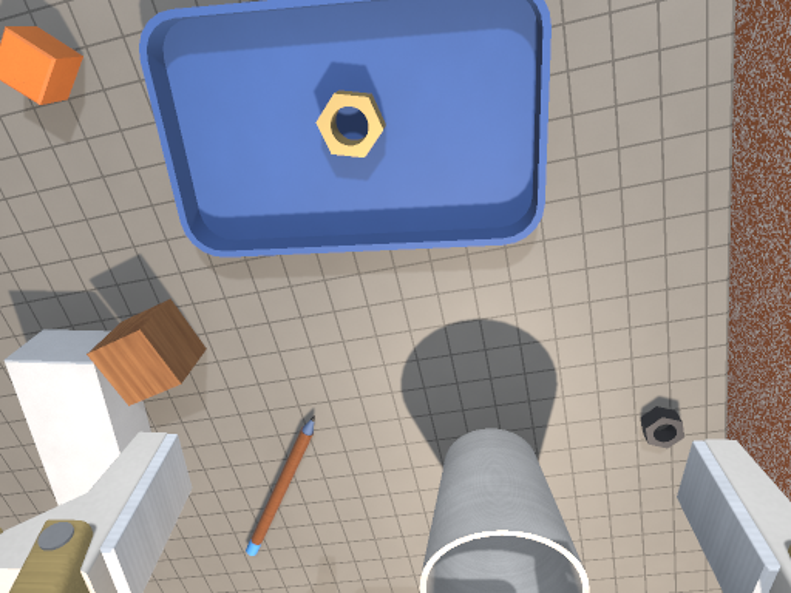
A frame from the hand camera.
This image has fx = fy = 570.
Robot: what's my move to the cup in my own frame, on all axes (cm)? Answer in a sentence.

It's 3.7 cm to the right, 13.6 cm down and 11.5 cm forward.

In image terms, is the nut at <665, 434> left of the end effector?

No

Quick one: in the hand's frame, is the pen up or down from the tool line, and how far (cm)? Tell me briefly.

About 19.5 cm down.

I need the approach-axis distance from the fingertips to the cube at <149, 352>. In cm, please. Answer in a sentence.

It's 15.3 cm.

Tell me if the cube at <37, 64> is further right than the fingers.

No

